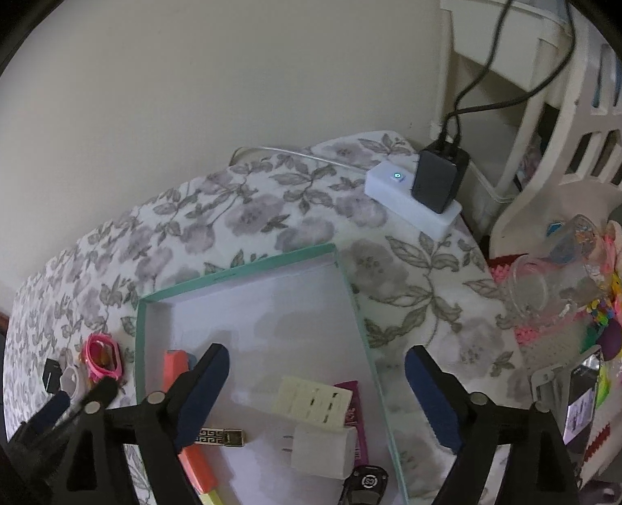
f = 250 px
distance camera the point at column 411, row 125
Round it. about 0.40 m
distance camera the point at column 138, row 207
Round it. about 0.38 m
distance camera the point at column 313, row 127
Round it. about 0.39 m
